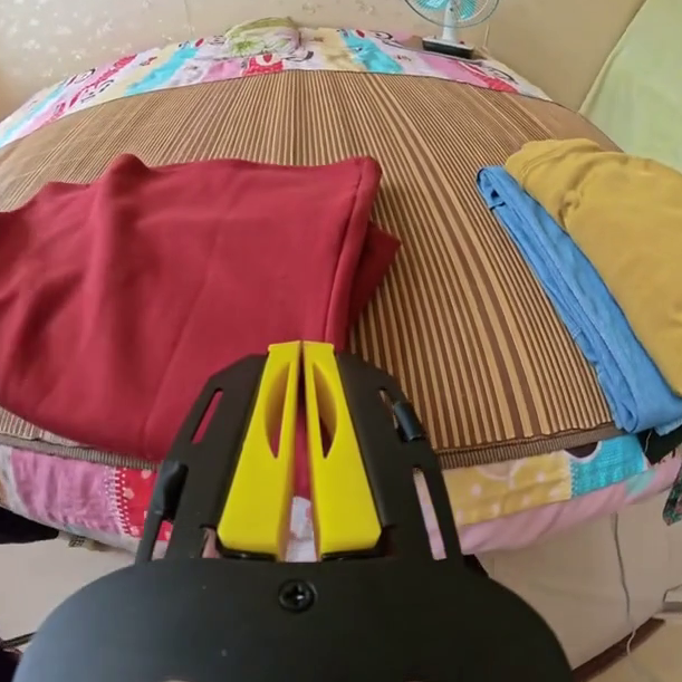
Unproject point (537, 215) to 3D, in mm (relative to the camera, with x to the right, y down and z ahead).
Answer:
(232, -143, 314)

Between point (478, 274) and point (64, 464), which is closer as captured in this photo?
point (64, 464)

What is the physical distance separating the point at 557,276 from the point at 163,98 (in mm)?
902

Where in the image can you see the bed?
(451,332)

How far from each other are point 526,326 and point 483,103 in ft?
2.26

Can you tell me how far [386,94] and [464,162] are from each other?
12.31 inches

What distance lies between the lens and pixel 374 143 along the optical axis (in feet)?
1.46

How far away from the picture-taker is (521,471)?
0.22 metres

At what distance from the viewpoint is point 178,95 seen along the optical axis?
57.8 cm

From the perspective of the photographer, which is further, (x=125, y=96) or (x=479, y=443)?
(x=125, y=96)

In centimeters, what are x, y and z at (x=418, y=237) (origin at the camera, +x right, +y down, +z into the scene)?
(8.7, -11.4, 33.4)

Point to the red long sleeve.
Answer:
(149,287)

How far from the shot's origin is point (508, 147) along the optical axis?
1.586 feet

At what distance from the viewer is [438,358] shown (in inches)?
10.15

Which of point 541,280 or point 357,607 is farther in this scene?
point 541,280

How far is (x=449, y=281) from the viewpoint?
304mm

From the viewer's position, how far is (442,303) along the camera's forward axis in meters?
0.29

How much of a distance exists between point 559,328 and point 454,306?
124mm

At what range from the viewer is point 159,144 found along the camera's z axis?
43.5cm
